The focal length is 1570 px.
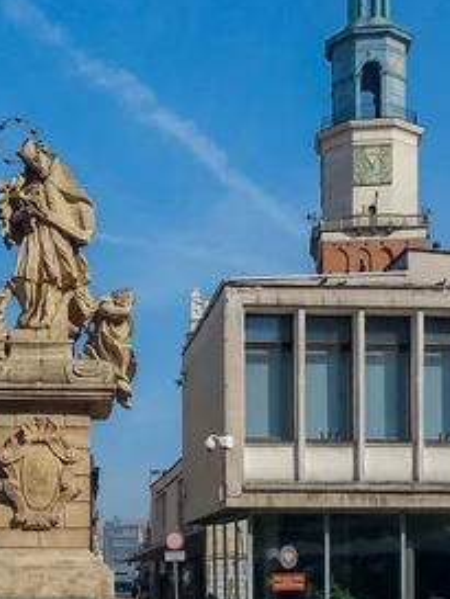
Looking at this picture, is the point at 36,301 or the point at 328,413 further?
the point at 328,413

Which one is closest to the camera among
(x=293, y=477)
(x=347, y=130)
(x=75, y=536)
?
(x=75, y=536)

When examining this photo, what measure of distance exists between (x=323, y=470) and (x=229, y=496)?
2.38 metres

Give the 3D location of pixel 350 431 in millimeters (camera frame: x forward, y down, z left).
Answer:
(35788, 3004, -2851)

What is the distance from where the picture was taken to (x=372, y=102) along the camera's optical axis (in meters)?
77.2

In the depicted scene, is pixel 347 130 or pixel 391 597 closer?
pixel 391 597

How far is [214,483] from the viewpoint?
123ft

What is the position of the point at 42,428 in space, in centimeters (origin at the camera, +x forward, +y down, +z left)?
(1767, 146, 206)

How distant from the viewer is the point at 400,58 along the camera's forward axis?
77.2 metres

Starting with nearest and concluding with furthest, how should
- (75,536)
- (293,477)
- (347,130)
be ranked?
1. (75,536)
2. (293,477)
3. (347,130)

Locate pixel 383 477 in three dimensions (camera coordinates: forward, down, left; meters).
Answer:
(35.62, 4.04, -3.59)

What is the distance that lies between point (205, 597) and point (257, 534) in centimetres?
1233

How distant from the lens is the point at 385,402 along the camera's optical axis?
1419 inches

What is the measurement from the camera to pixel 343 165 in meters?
76.0

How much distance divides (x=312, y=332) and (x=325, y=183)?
139ft

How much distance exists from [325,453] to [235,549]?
4271 mm

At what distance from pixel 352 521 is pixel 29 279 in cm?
1889

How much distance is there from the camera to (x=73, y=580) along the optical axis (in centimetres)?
1721

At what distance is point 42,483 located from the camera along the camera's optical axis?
17520mm

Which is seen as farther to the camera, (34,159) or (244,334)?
(244,334)

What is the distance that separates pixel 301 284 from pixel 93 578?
62.6ft

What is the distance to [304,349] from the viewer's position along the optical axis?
116 feet

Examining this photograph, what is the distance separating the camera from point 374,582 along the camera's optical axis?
35.6 meters
